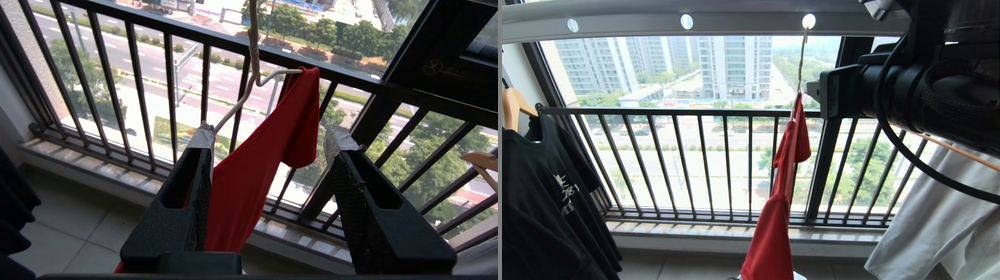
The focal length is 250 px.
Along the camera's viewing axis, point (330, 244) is 1.15 m out.
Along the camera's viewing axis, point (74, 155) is 1.32 m out.
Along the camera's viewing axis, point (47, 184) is 1.44 m out.
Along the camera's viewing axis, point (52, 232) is 1.30 m out.
